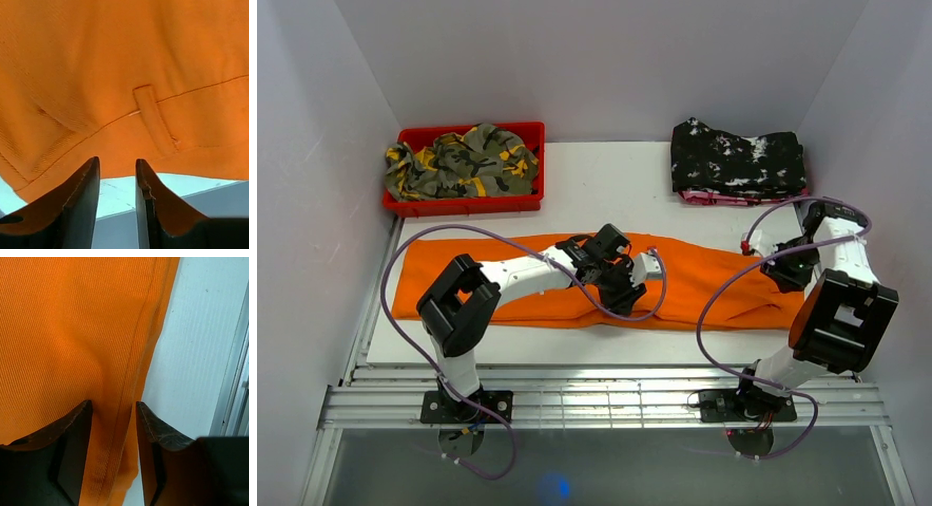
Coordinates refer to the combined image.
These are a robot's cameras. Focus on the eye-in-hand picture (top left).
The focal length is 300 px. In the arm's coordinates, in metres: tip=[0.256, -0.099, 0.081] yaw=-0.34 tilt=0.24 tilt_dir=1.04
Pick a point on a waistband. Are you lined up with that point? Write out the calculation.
Waistband: pixel (220, 108)
Spot straight below the gripper: (116, 101)
Gap right in the picture ~ 0.065 m
Gap up in the picture ~ 0.002 m
Picture right, in the arm's axes = (cos(yaw), sin(yaw)) = (cos(-0.34), sin(-0.34)) = (0.943, -0.333)
Picture up, in the arm's axes = (-sin(yaw), cos(yaw)) = (0.333, 0.943)
Move = gap right * picture right + gap up * picture up = 0.065 * (0.943, -0.333) + 0.002 * (0.333, 0.943) = (0.062, -0.020) m
Target = tip + move = (0.256, -0.099) + (0.062, -0.020) = (0.318, -0.119) m
Distance to move = sqrt(0.062**2 + (-0.020)**2) = 0.065 m
Lined up (within 0.02 m)? 0.065 >= 0.02, so no
